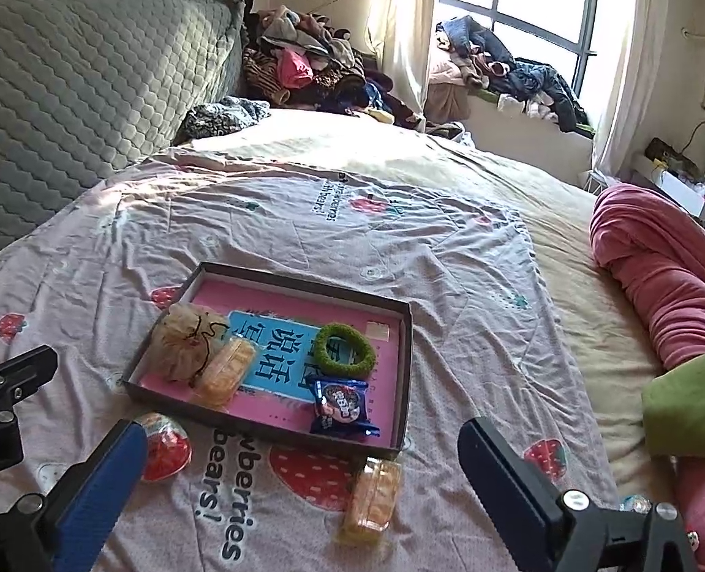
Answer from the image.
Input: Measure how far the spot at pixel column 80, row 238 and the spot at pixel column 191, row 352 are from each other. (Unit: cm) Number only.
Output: 39.1
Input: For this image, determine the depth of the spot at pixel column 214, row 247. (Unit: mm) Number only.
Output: 590
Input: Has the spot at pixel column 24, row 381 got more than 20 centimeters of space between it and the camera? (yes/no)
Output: no
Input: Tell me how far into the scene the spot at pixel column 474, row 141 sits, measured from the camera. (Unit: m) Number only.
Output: 2.530
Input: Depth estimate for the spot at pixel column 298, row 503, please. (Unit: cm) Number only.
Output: 30.7
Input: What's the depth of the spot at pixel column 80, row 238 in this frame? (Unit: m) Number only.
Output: 0.554
